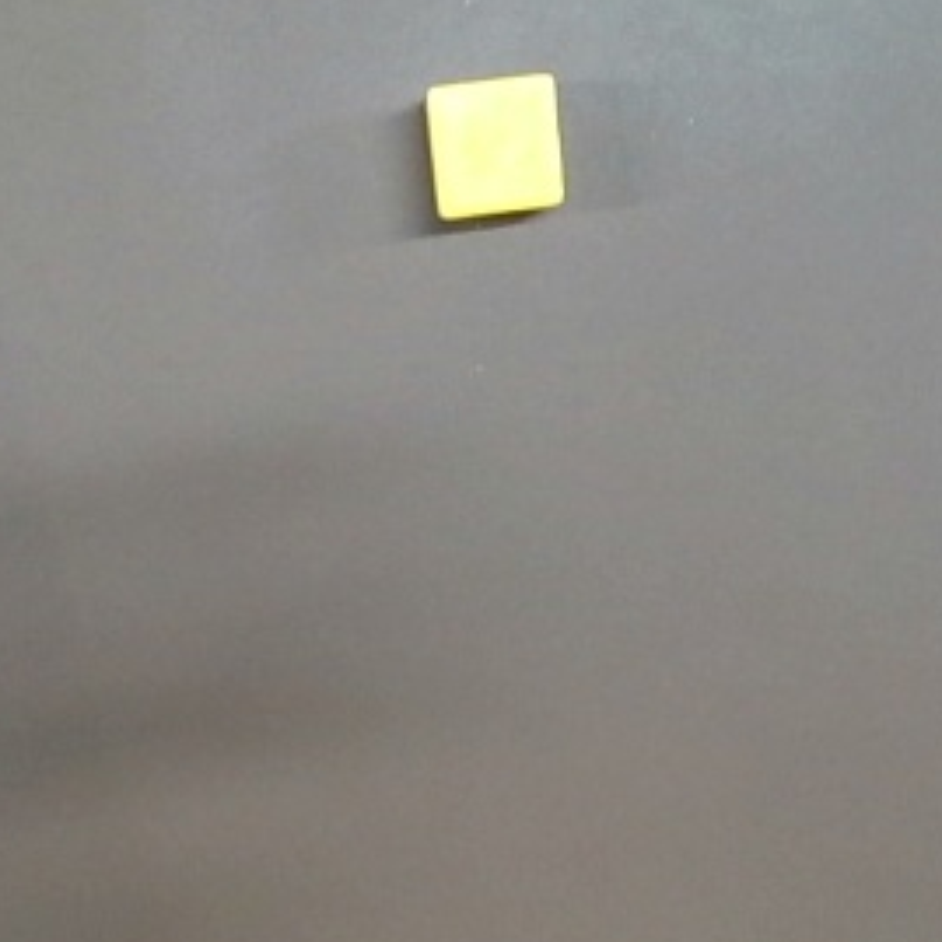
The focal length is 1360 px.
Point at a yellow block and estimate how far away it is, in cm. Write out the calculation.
Pixel: (492, 131)
Opposite edges: (489, 82), (502, 210)
Apparent size = sqrt((502 - 489)^2 + (210 - 82)^2) = 129 px
True size: about 4.9 cm
Depth = focal length * true size / apparent size = 1360 * 4.9 / 129 = 51.7 cm
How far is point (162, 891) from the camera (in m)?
0.672
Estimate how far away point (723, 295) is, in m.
0.587
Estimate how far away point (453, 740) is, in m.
0.648
